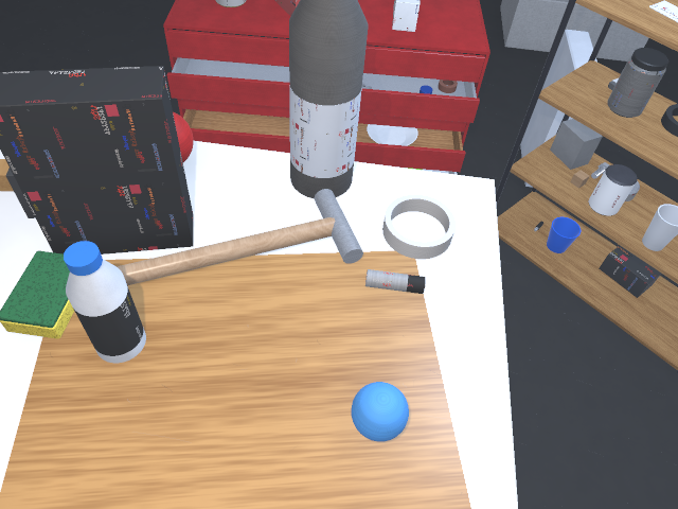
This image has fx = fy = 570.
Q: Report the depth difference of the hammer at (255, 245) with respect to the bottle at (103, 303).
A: about 0.165 m
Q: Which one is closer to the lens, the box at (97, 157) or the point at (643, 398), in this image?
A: the box at (97, 157)
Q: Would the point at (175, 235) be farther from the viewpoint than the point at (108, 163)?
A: yes
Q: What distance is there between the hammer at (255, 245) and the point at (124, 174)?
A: about 0.171 m
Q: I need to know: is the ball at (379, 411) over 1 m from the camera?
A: no
